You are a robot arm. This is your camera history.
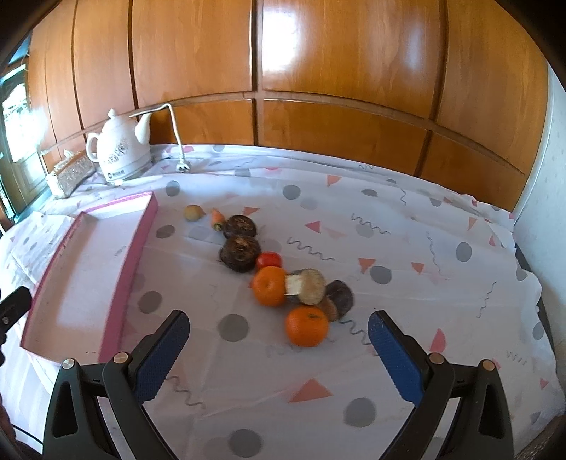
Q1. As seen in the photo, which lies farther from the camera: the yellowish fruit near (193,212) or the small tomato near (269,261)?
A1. That would be the yellowish fruit.

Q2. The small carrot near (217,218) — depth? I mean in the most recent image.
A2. The depth is 30.3 centimetres.

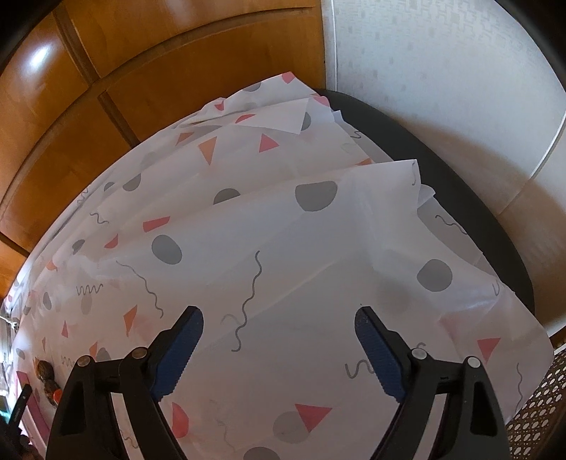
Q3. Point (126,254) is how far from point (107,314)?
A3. They're about 8.5 centimetres apart.

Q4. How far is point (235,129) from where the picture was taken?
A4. About 23.6 centimetres from the camera.

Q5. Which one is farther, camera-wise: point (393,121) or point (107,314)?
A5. It's point (393,121).

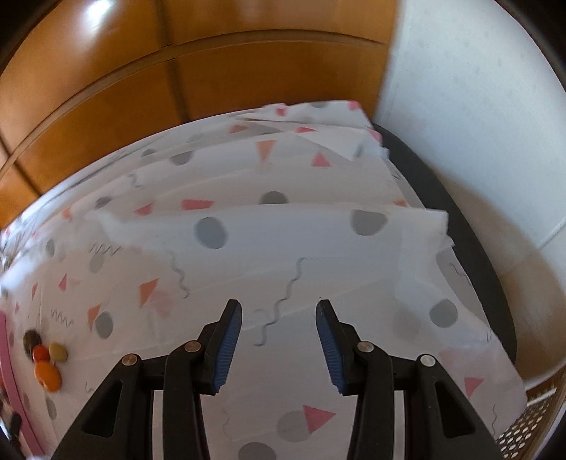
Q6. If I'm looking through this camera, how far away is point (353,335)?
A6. It's 8.3 centimetres away.

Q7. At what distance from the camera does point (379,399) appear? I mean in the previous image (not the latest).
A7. Point (379,399) sits about 12.6 centimetres away.

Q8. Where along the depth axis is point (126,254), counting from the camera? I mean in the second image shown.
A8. That's 18.7 centimetres.

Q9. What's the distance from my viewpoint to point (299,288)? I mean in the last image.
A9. Around 18.9 centimetres.

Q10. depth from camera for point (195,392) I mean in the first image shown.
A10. The depth is 15.1 centimetres.

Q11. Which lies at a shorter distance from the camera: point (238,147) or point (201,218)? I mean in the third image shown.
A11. The closer one is point (201,218).

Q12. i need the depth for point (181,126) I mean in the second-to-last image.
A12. It's 28.1 centimetres away.

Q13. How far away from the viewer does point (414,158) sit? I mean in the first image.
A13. That's 39.8 centimetres.

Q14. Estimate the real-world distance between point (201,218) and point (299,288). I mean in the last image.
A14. Looks like 10.8 centimetres.

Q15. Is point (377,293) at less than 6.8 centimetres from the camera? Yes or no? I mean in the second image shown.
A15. no

